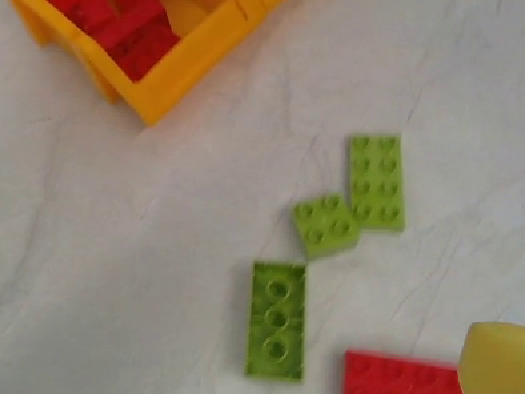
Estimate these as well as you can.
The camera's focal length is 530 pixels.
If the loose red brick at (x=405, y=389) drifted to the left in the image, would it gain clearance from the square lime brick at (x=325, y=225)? No.
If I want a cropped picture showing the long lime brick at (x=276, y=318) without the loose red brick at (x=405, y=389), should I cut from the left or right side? Right.
